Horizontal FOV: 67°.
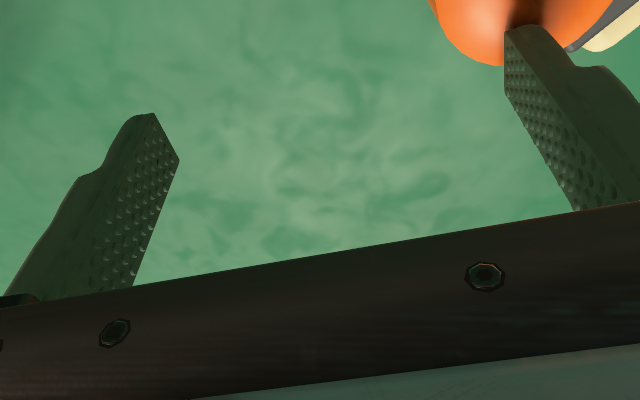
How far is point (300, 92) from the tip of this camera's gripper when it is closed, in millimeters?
95

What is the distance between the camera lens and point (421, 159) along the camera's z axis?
271mm

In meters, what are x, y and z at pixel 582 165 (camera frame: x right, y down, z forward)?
(0.052, -0.007, 0.095)

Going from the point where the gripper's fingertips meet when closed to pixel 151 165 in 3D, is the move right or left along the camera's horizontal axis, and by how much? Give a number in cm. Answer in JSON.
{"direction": "left", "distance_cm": 5.2}

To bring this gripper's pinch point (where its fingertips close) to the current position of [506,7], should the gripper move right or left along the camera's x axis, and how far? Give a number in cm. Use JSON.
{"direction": "right", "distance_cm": 4.9}

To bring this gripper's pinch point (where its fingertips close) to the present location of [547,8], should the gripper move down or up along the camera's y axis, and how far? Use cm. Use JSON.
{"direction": "up", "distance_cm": 2.2}

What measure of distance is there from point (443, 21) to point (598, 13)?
1.67 inches

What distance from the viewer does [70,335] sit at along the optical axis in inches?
2.72

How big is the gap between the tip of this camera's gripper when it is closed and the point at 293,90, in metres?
0.095

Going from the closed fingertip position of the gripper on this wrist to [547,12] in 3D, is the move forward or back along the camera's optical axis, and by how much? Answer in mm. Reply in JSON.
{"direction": "back", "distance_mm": 18}

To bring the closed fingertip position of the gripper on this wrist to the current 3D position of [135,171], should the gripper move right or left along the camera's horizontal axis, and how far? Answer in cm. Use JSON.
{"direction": "left", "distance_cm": 5.3}

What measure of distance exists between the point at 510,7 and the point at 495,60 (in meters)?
0.017

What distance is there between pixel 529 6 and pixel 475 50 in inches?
0.70

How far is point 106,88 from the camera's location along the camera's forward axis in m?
0.236

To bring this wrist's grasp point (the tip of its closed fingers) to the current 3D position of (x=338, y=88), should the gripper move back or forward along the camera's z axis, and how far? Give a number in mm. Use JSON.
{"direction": "forward", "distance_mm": 90}

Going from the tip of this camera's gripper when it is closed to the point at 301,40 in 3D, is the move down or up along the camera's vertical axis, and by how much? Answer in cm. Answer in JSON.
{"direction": "up", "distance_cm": 4.3}

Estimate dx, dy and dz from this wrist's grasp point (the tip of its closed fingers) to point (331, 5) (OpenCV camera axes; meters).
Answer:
(0.003, -0.055, 0.063)

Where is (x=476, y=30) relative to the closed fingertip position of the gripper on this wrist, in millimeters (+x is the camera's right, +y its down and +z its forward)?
(42, -17, -14)

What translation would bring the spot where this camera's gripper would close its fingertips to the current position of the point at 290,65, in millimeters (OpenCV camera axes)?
(-16, -34, 81)

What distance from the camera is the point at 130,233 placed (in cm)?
12.6
